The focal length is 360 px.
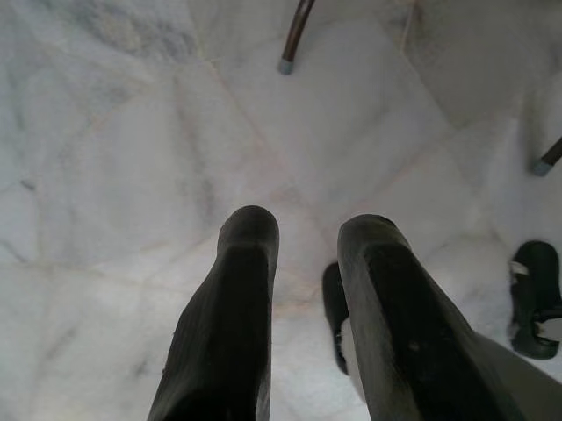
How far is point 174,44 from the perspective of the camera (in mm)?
661

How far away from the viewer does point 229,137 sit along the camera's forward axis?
0.651 metres

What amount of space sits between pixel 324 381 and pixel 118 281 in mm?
419

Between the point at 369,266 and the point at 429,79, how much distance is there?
64.7cm

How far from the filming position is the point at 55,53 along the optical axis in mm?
683

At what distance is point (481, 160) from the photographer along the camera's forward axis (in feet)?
2.025

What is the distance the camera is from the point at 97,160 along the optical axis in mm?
674

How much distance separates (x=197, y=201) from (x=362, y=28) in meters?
0.428

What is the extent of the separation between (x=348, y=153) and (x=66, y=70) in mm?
557

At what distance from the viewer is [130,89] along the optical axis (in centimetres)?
66.8

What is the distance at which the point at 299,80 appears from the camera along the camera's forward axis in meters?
0.641

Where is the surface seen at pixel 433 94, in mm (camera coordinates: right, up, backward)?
(260, 203, -625)

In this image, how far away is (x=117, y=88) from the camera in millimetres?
671

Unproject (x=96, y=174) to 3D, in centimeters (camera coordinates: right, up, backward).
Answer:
(-35.5, 6.7, -67.4)

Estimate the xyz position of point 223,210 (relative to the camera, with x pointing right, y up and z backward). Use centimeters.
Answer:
(-11.1, 0.0, -65.3)

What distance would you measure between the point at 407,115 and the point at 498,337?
0.416 m

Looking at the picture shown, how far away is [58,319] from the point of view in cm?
68.2

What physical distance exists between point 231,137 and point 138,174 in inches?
7.40
